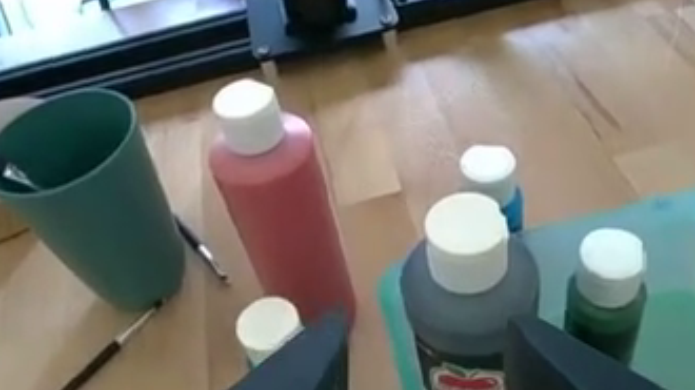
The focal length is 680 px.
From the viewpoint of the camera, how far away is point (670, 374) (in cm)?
34.2

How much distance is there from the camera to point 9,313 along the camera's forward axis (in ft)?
1.490

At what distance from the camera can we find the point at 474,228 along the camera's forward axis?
221 mm

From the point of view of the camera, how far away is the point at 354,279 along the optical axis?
0.424m

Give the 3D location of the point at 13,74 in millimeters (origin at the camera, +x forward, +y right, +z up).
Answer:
(639, -308, 111)

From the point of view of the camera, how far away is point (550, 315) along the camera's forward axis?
0.369 metres

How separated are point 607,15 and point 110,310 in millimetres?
452

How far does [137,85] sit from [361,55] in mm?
196

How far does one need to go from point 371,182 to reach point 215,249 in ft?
0.385

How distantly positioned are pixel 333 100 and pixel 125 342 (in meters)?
0.250

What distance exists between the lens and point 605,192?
435 millimetres

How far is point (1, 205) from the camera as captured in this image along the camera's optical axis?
49.2 centimetres

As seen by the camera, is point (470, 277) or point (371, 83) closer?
point (470, 277)

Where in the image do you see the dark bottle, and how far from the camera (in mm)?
(472,334), 230 mm

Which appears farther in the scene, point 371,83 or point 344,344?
point 371,83

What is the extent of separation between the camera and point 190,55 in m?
0.607

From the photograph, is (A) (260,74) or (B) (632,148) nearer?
(B) (632,148)

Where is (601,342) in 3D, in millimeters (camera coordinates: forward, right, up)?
(303, 115, -67)
